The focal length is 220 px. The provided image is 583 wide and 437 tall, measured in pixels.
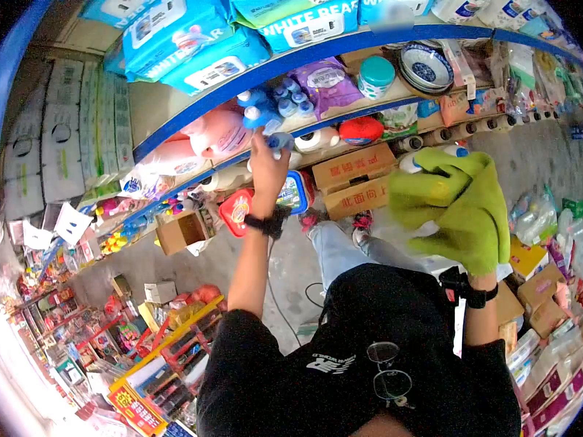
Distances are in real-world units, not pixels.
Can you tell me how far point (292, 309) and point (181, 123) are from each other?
4.619 ft

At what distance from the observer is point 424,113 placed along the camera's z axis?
890 mm

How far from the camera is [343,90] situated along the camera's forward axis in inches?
23.67

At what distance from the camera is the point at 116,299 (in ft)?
5.830

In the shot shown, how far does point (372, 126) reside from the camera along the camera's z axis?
2.849 ft

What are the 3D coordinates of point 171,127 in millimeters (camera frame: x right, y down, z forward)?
(-247, -192, 386)

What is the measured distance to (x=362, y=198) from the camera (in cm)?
100.6

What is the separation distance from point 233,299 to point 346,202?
0.761 metres

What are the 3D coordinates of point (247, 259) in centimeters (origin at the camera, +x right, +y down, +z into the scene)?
(-8.2, 7.6, 40.6)

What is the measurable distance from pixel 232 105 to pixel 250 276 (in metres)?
0.446

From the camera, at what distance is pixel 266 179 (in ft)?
1.328

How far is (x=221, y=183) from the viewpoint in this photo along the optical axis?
1050mm

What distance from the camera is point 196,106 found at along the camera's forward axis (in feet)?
1.201

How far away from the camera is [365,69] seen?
0.471 m

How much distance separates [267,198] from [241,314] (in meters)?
0.218

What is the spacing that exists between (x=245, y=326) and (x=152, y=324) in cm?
175.8

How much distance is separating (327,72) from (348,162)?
0.465 m

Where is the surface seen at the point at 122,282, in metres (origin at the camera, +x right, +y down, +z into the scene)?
(-1.897, 0.693, 1.894)
